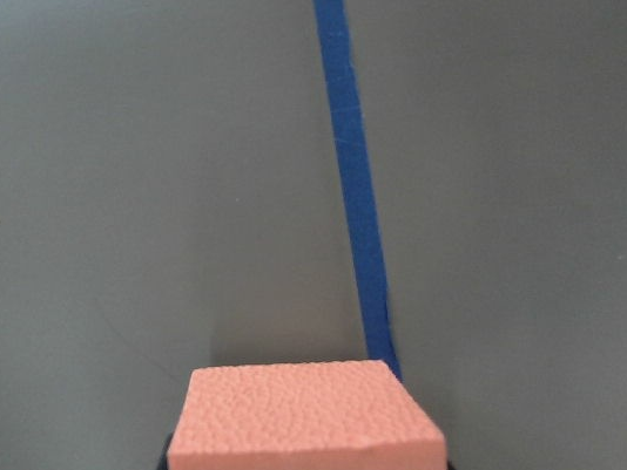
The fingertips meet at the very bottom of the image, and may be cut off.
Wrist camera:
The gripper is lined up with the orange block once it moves 0.1 inches to the right and 0.8 inches up.
